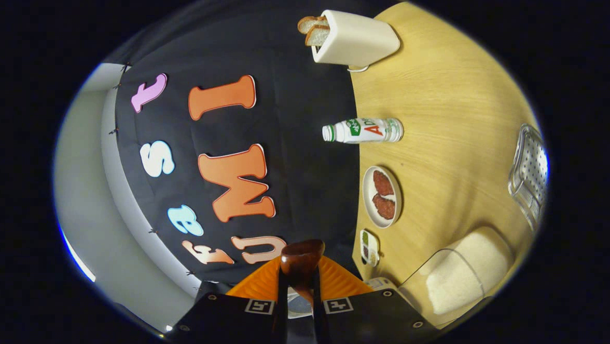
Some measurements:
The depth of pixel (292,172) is 74.4 cm.
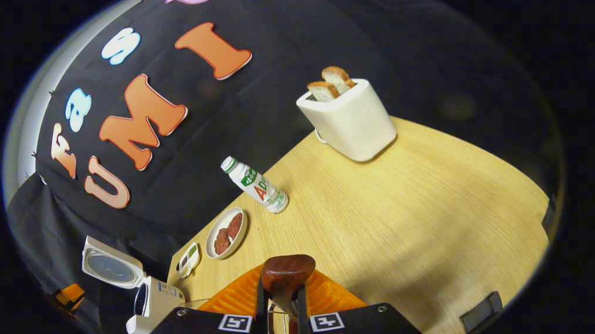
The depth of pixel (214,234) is 60.4 cm.
